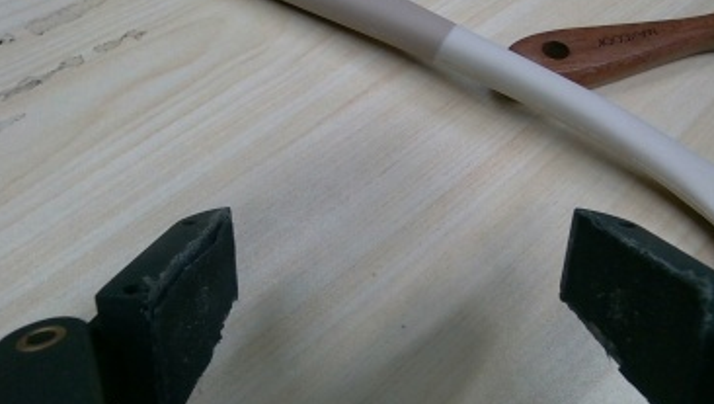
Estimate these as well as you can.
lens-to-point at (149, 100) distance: 6 inches
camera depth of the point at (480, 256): 5 inches
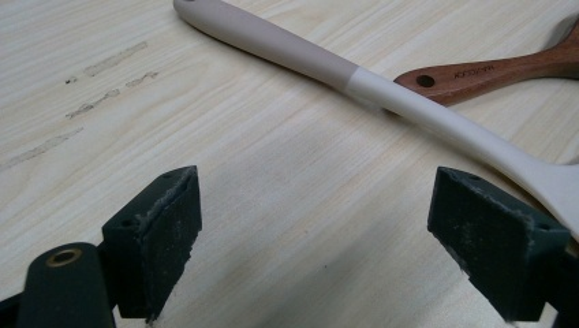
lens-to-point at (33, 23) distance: 7 inches
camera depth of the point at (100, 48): 7 inches
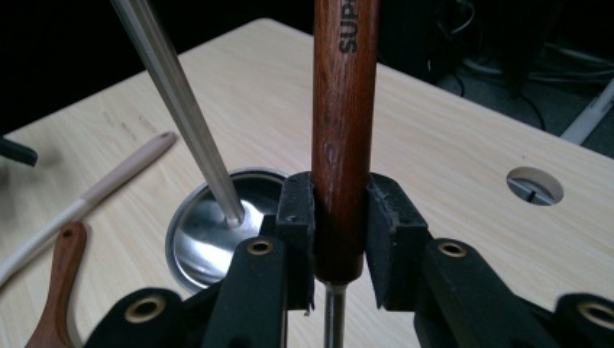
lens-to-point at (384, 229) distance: 3 inches
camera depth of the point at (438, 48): 56 inches
